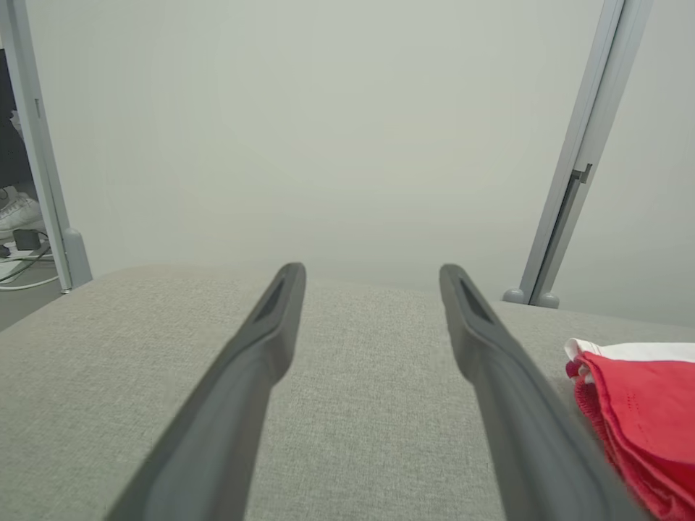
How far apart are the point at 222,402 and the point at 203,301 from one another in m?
0.36

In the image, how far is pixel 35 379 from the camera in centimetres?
28.9

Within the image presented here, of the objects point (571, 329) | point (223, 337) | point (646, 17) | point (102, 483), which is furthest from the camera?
point (646, 17)

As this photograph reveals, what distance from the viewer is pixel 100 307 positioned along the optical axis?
38.7 cm

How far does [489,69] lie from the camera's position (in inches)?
21.79

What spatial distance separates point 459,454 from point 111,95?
83.9 centimetres

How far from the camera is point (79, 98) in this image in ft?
2.37

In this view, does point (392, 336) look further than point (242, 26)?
No

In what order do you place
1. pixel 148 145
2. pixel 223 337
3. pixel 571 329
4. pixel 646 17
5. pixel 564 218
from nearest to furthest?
pixel 223 337, pixel 571 329, pixel 646 17, pixel 564 218, pixel 148 145

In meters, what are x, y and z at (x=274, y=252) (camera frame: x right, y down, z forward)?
(-0.156, -0.018, 0.787)

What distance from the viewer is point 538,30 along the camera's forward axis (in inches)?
20.30

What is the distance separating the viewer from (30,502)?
0.20m

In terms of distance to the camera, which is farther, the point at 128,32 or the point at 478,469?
the point at 128,32

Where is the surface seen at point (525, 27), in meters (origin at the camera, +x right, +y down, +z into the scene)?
(0.279, -0.368, 0.518)

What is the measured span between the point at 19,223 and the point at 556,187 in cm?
172.0

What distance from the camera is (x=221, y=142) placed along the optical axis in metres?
0.70

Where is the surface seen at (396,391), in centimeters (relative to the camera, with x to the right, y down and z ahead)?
(3.9, 10.3, 27.9)

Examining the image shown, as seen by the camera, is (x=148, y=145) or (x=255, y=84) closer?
(x=255, y=84)

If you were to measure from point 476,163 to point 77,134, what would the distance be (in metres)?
0.80

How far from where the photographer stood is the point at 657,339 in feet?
1.19

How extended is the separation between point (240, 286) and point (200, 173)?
408 mm

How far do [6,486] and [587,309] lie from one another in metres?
0.85

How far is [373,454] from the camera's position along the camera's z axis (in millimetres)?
231
